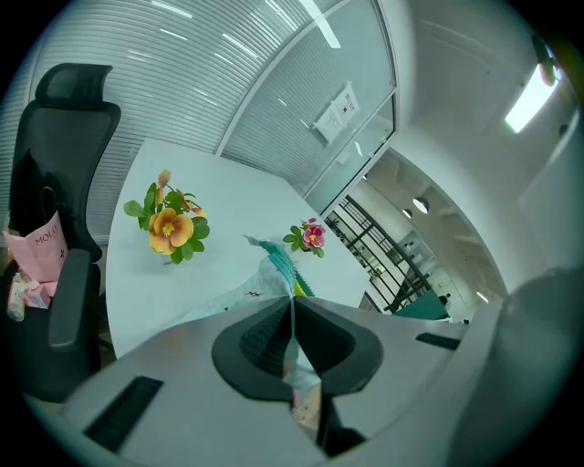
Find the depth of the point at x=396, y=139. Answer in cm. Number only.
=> 172.0
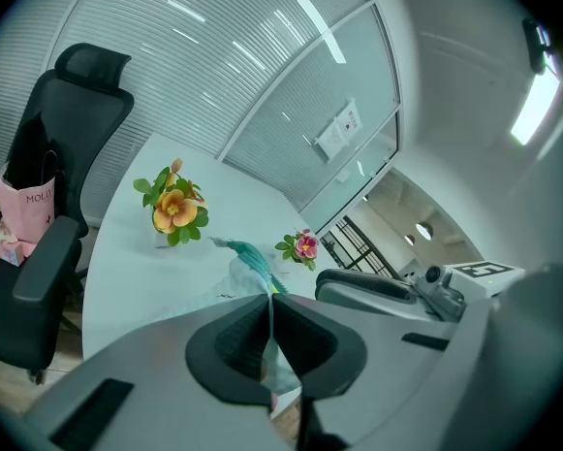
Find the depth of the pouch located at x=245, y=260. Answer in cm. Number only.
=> 13.2
